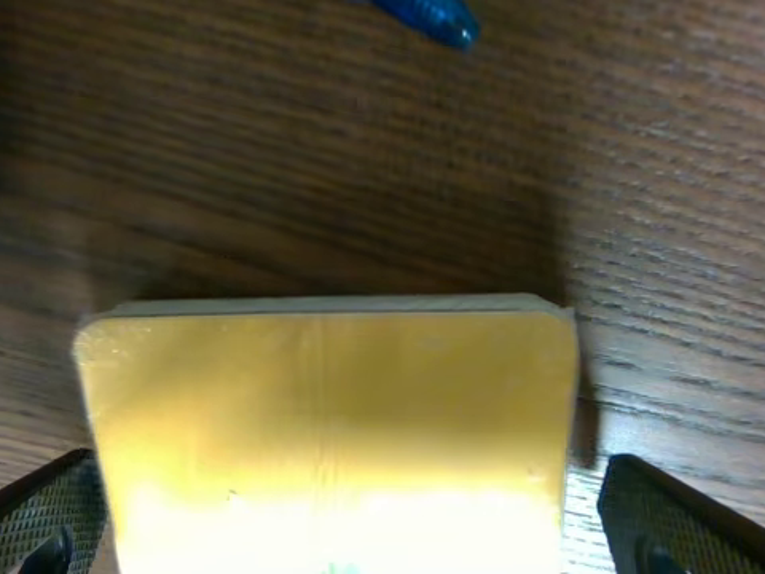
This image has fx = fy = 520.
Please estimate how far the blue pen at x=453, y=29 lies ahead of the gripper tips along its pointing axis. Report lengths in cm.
The blue pen at x=453, y=29: 1.2cm.
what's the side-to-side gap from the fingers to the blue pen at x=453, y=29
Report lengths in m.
Just about 0.014m right.
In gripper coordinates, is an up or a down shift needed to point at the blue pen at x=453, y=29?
Move the gripper up.
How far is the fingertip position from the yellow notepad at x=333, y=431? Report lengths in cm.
Distance is 1.5cm.
